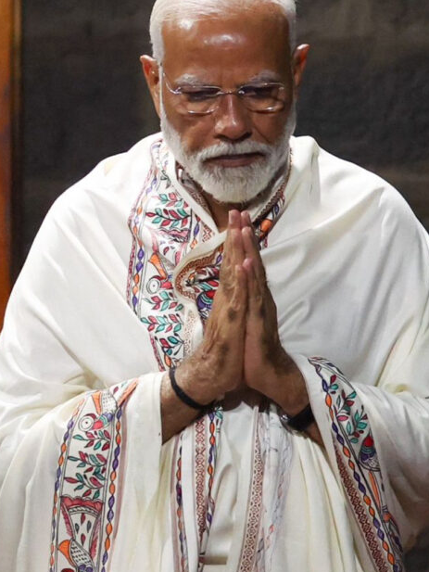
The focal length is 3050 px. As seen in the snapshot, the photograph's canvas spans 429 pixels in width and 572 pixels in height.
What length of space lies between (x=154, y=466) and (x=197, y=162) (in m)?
0.53

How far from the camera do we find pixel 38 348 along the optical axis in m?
5.32

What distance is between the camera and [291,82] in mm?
5205

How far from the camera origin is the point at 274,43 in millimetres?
5104

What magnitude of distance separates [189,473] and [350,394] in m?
0.29

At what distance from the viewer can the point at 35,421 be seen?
523 cm

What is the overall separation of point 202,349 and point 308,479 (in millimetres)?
306

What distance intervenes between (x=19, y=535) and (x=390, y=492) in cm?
65

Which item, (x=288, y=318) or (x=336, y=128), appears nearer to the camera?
(x=288, y=318)

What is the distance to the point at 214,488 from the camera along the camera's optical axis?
500 cm

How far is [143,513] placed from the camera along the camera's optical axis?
5.02 metres

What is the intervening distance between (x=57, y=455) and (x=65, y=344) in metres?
0.29

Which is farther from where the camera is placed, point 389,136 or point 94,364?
point 389,136

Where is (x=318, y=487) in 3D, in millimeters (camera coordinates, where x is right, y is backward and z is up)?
(171, -5010, -330)

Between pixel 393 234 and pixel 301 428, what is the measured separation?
0.54 m

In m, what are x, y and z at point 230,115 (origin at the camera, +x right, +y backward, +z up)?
(0.03, -5.02, 0.28)

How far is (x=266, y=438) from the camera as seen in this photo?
16.5ft

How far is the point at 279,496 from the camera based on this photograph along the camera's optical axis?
499cm

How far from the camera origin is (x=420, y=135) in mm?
7291

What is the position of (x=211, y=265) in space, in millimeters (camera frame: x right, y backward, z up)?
(-5, -5243, 35)
